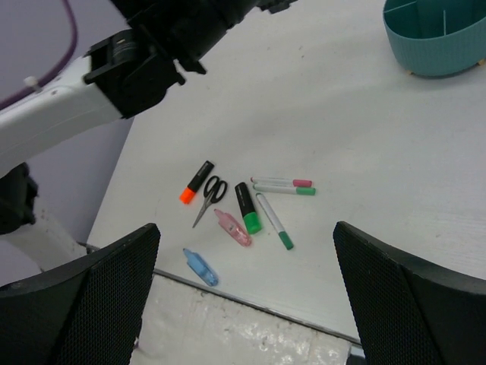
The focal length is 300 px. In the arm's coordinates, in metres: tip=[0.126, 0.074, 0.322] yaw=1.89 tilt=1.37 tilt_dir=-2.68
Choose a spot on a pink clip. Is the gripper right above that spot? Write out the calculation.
Pink clip: pixel (232, 227)
Going straight down, the gripper lands at: (385, 287)
Offset right in the image ≈ -0.240 m
Offset up in the image ≈ 0.121 m
Image right, in the arm's axes = (cos(yaw), sin(yaw)) = (cos(1.89), sin(1.89)) = (-0.314, 0.949)
Image up, in the arm's axes = (-sin(yaw), cos(yaw)) = (-0.949, -0.314)
Move = offset right × image right + offset up × image up = -0.240 × (-0.314, 0.949) + 0.121 × (-0.949, -0.314) = (-0.039, -0.266) m
Target = tip + move = (0.126, 0.074) + (-0.039, -0.266) = (0.087, -0.192) m
Distance to move = √((-0.039)² + (-0.266)²) = 0.269 m
Lined up (within 0.02 m)? 0.269 ≥ 0.02, so no
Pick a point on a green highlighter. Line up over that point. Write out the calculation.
Green highlighter: pixel (247, 207)
Going straight down, the gripper lands at: (385, 287)
Offset right in the image ≈ -0.204 m
Offset up in the image ≈ 0.151 m
Image right, in the arm's axes = (cos(yaw), sin(yaw)) = (cos(1.89), sin(1.89)) = (-0.314, 0.949)
Image up, in the arm's axes = (-sin(yaw), cos(yaw)) = (-0.949, -0.314)
Move = offset right × image right + offset up × image up = -0.204 × (-0.314, 0.949) + 0.151 × (-0.949, -0.314) = (-0.079, -0.241) m
Target = tip + move = (0.126, 0.074) + (-0.079, -0.241) = (0.047, -0.167) m
Distance to move = √((-0.079)² + (-0.241)²) = 0.254 m
Lined up before the move (within 0.02 m)? 0.254 ≥ 0.02, so no
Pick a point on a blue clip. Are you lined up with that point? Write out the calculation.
Blue clip: pixel (201, 266)
Going straight down, the gripper lands at: (385, 287)
Offset right in the image ≈ -0.309 m
Offset up in the image ≈ 0.058 m
Image right, in the arm's axes = (cos(yaw), sin(yaw)) = (cos(1.89), sin(1.89)) = (-0.314, 0.949)
Image up, in the arm's axes = (-sin(yaw), cos(yaw)) = (-0.949, -0.314)
Move = offset right × image right + offset up × image up = -0.309 × (-0.314, 0.949) + 0.058 × (-0.949, -0.314) = (0.042, -0.311) m
Target = tip + move = (0.126, 0.074) + (0.042, -0.311) = (0.168, -0.237) m
Distance to move = √(0.042² + (-0.311)²) = 0.314 m
Lined up (within 0.02 m)? 0.314 ≥ 0.02, so no
